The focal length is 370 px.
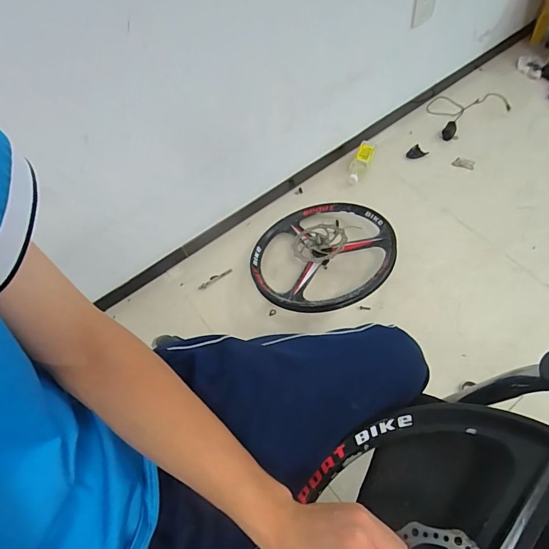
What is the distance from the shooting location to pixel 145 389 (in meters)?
0.320

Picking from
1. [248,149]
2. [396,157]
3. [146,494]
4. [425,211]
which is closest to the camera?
[146,494]

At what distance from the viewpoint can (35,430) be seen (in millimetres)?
275

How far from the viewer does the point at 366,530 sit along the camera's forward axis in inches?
10.49

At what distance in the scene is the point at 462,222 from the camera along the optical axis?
45.23 inches

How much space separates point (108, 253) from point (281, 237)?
49.2 centimetres

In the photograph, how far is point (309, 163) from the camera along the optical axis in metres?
1.337

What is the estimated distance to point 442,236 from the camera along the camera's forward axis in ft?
3.711

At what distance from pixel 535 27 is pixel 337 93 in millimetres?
1015

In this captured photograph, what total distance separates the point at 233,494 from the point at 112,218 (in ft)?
2.761

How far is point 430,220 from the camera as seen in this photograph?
1.169 metres

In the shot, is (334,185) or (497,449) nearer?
(497,449)

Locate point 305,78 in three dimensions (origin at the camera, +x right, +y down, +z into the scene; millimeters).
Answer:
(102, -575, 1183)

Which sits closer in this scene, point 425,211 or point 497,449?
point 497,449

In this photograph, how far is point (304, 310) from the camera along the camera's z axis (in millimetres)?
948

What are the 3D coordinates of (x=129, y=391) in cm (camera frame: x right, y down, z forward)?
(-12.2, 10.1, 31.7)

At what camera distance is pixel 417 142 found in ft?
4.420

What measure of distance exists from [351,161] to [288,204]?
265 millimetres

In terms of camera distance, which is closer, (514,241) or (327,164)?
(514,241)

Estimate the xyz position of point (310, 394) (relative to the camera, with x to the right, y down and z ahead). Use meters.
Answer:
(0.042, 0.139, 0.411)

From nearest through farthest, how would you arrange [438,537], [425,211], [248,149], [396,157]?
[438,537] → [248,149] → [425,211] → [396,157]

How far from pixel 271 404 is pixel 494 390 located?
0.813ft

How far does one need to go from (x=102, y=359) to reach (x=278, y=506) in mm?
199
